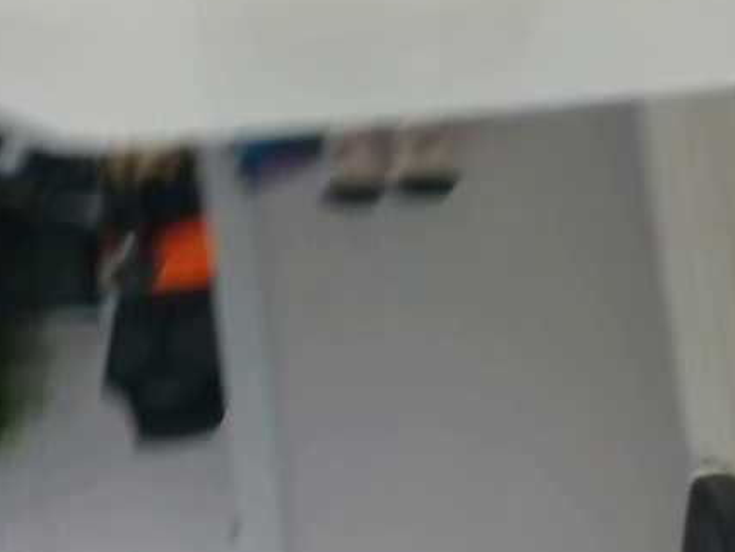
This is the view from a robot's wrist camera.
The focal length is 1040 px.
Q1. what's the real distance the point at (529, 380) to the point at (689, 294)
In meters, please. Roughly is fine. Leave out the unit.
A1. 0.4

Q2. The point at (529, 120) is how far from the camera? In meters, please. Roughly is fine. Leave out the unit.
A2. 1.6

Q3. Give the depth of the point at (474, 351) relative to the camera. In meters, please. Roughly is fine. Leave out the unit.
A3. 1.6

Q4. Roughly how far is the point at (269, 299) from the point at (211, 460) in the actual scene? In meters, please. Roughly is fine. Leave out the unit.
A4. 0.7

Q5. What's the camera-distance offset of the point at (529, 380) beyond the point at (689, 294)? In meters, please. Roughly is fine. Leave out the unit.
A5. 0.3

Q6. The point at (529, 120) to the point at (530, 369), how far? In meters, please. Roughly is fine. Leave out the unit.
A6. 0.4

